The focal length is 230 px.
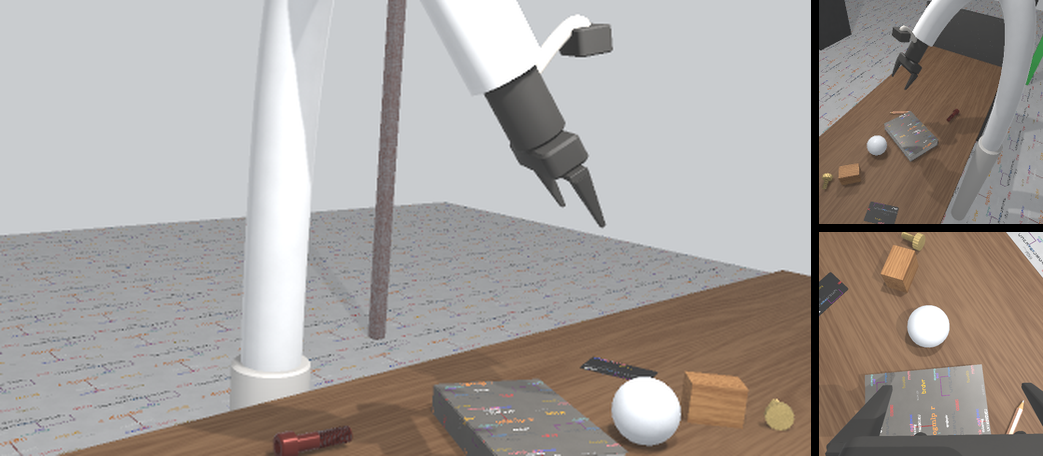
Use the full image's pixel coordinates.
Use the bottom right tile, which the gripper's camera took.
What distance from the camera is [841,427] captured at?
365 millimetres

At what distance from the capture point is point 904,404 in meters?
0.34

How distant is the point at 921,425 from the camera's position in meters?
0.33

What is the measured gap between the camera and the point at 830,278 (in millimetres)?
437

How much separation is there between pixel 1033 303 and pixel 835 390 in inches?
14.44

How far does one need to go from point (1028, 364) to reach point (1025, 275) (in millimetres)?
161

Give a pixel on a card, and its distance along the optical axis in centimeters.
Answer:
(821, 296), 42.8 centimeters

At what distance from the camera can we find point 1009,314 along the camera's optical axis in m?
0.39

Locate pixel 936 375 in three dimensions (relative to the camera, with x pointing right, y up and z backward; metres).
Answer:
(0.008, -0.047, -0.342)

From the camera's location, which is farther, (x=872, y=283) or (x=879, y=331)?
(x=872, y=283)

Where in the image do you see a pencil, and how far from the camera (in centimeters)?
[1015, 419], 33.7 centimeters

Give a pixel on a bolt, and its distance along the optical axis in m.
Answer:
(915,240), 0.412 m

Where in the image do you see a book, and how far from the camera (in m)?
(933, 401), 0.333 m

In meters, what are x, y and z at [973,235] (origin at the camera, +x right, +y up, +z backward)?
(0.081, 0.206, -0.435)

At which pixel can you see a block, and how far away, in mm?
(900, 268), 379 mm

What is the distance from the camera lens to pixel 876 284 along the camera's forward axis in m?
0.43

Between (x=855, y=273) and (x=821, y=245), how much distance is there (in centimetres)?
9.7

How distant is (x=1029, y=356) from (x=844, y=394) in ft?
1.02

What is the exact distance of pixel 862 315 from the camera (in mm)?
412

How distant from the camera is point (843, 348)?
0.40 meters

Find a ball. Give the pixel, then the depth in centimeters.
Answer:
[928,326], 32.7 centimeters
